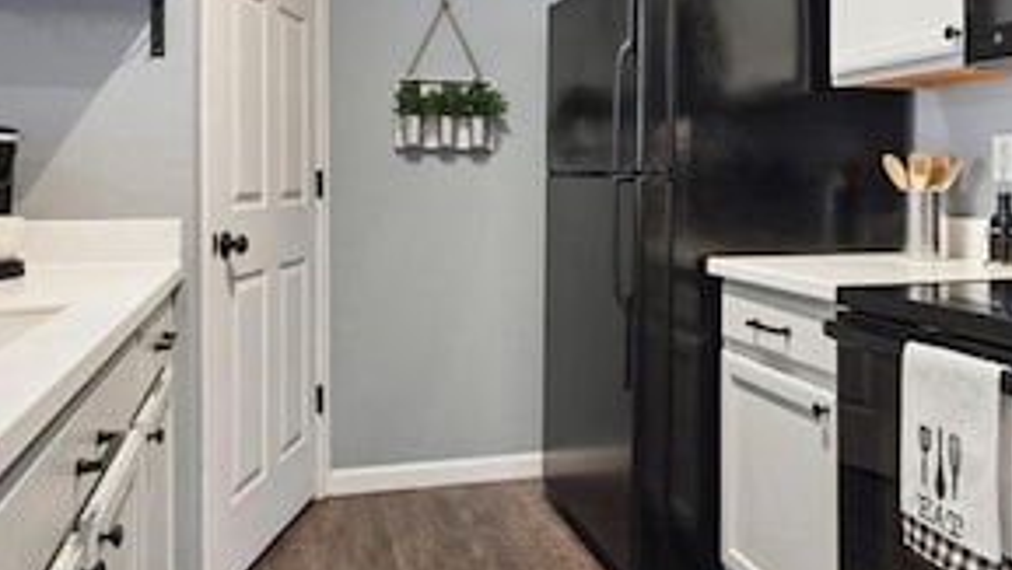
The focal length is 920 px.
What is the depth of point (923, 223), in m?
2.39
